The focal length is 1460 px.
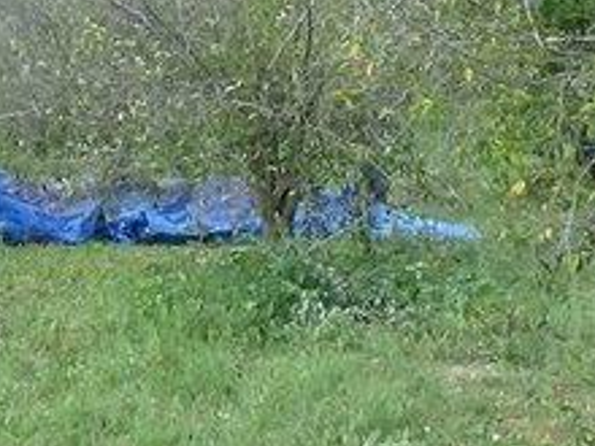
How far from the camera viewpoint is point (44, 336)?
787 cm

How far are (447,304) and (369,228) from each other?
1792 millimetres

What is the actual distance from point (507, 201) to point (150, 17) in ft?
16.5

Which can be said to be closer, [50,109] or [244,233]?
[244,233]

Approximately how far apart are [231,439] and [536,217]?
4.83 feet

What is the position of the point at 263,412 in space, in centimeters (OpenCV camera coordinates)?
(-14, 75, 592)

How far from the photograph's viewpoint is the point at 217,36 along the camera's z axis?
9881 mm

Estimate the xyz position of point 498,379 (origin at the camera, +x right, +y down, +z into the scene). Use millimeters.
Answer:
(891, 702, 6829)

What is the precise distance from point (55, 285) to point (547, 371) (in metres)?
4.18

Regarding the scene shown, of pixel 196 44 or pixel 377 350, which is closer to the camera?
pixel 377 350

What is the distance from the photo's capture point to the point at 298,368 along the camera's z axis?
6613mm

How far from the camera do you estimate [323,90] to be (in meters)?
9.65

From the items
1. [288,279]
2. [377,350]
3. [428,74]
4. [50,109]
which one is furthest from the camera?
[50,109]

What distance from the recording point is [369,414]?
5887mm

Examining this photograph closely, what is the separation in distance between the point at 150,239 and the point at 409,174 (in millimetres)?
3675

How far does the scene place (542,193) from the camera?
16.0ft

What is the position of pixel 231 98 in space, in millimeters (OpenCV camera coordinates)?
(-438, -827, 9755)

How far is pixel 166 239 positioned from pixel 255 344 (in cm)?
527

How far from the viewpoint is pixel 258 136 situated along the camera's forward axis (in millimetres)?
10043

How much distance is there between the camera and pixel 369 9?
24.2 feet

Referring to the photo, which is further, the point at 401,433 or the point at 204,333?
the point at 204,333

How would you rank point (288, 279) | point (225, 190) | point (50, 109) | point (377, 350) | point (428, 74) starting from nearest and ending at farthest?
1. point (428, 74)
2. point (377, 350)
3. point (288, 279)
4. point (225, 190)
5. point (50, 109)

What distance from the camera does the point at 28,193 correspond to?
14.1 meters
